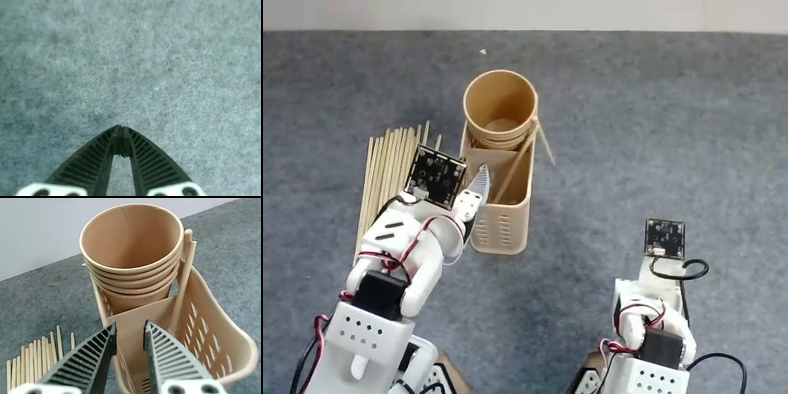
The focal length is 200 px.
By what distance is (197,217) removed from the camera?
0.503m

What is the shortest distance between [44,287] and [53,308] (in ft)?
0.210

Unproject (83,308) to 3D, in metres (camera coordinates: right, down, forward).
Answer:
(-0.081, 0.021, 0.344)

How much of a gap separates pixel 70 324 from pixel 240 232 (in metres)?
0.400

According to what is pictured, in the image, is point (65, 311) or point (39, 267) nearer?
point (65, 311)

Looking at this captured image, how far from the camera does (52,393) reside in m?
0.072

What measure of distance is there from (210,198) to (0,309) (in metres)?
0.532

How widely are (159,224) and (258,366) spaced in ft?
0.705

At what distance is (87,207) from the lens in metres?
0.401

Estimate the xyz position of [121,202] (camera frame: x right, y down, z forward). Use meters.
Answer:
(-0.019, -0.196, 0.421)

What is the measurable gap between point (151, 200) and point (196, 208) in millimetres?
136

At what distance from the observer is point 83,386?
3.17 inches

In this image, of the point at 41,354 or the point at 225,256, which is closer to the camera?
the point at 41,354

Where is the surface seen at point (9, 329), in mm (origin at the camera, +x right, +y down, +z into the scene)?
(-202, 56, 331)

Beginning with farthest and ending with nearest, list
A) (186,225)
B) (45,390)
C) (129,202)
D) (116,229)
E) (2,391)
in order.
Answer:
1. (186,225)
2. (129,202)
3. (2,391)
4. (116,229)
5. (45,390)

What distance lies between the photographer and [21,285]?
40.4 centimetres

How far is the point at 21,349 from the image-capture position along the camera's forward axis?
30.3 cm

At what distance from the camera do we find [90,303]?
1.147 ft

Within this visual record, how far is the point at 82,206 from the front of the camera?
15.56 inches

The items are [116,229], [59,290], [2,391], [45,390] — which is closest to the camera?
[45,390]

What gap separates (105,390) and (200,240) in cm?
35.4

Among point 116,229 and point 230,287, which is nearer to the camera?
point 116,229

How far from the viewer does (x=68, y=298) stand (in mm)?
364
